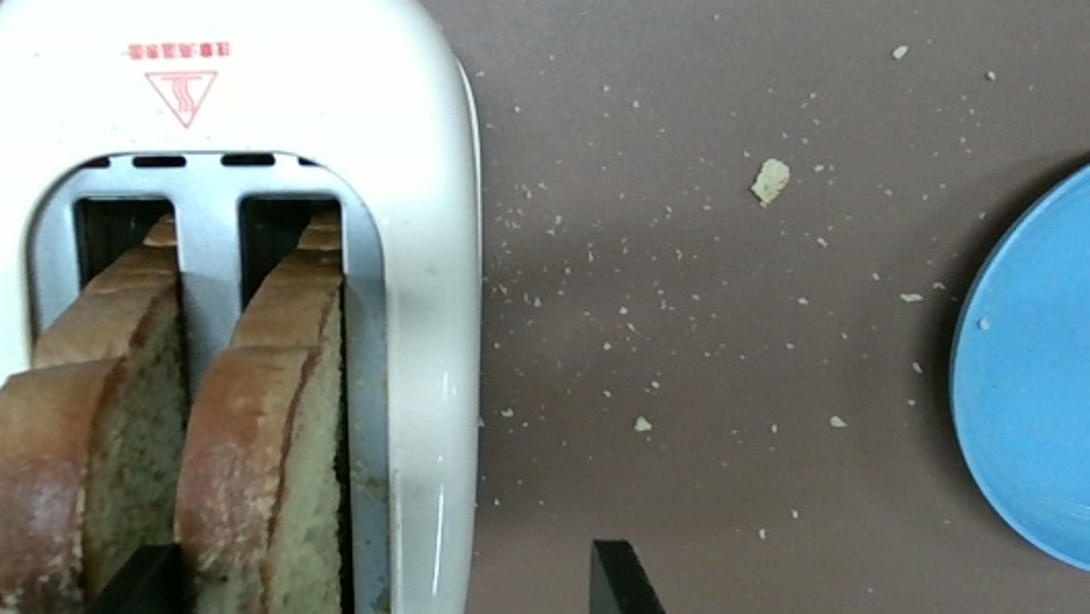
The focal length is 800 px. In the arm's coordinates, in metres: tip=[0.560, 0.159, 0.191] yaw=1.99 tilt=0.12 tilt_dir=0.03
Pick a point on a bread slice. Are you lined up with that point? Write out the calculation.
Bread slice: at (258, 487)
Where the gripper would land: (404, 481)
Offset right in the picture ≈ -0.021 m
Offset up in the picture ≈ 0.027 m
Picture right, in the arm's axes = (cos(yaw), sin(yaw)) = (cos(1.99), sin(1.99)) = (-0.407, 0.913)
Picture up, in the arm's axes = (-sin(yaw), cos(yaw)) = (-0.913, -0.407)
Move = offset right * picture right + offset up * picture up = -0.021 * (-0.407, 0.913) + 0.027 * (-0.913, -0.407) = (-0.016, -0.030) m
Goal = tip + move = (0.560, 0.159) + (-0.016, -0.030) = (0.544, 0.129) m
Length of the move = sqrt((-0.016)^2 + (-0.030)^2) = 0.034 m
Lined up (within 0.02 m)? 0.034 >= 0.02, so no
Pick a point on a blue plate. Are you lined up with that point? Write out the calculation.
Blue plate: at (1023, 328)
Where the gripper would land: (404, 481)
Offset right in the picture ≈ 0.260 m
Offset up in the picture ≈ -0.007 m, after correcting for the viewing angle (in raw pixels, the point is above the landing spot)
Picture right, in the arm's axes = (cos(yaw), sin(yaw)) = (cos(1.99), sin(1.99)) = (-0.407, 0.913)
Picture up, in the arm's axes = (-sin(yaw), cos(yaw)) = (-0.913, -0.407)
Move = offset right * picture right + offset up * picture up = 0.260 * (-0.407, 0.913) + (-0.007) * (-0.913, -0.407) = (-0.099, 0.240) m
Goal = tip + move = (0.560, 0.159) + (-0.099, 0.240) = (0.461, 0.399) m
Length of the move = sqrt((-0.099)^2 + 0.240^2) = 0.260 m
Lined up (within 0.02 m)? 0.260 >= 0.02, so no
